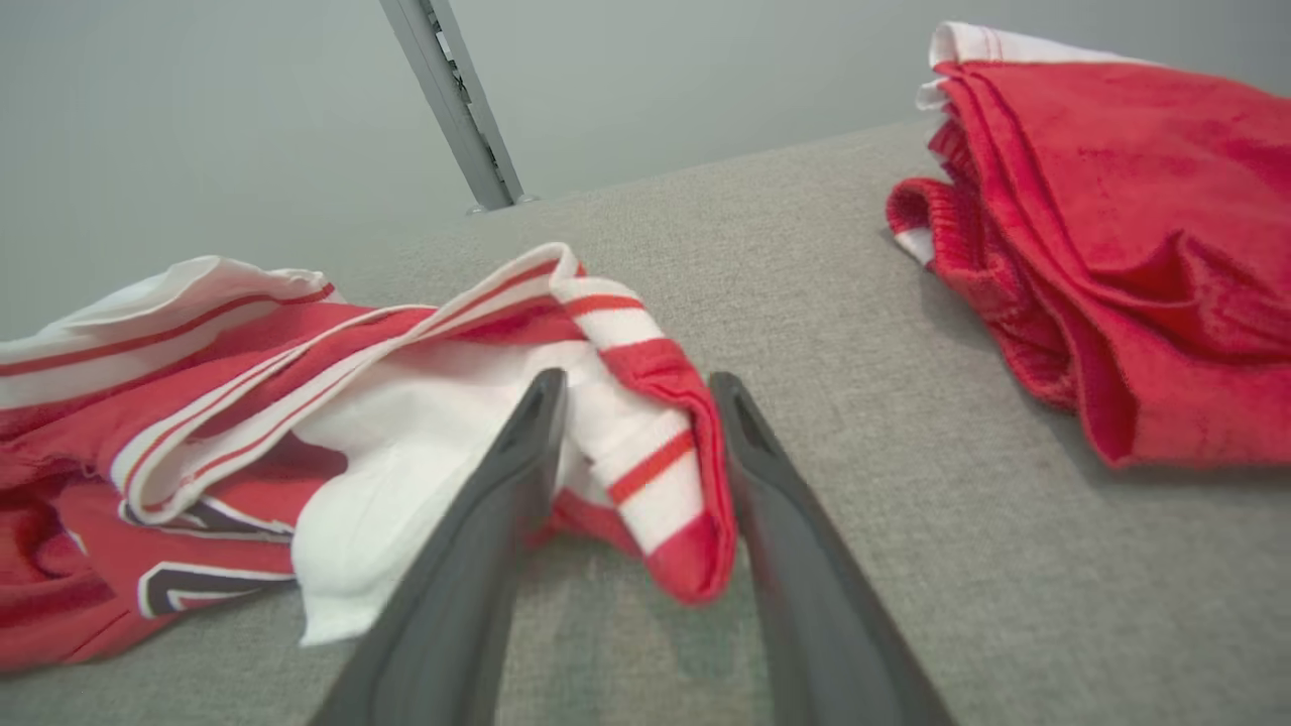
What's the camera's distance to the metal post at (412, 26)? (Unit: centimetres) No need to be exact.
approx. 50 cm
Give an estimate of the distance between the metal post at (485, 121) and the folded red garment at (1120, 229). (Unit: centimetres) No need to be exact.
approx. 58 cm
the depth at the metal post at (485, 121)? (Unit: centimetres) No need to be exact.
approx. 56 cm
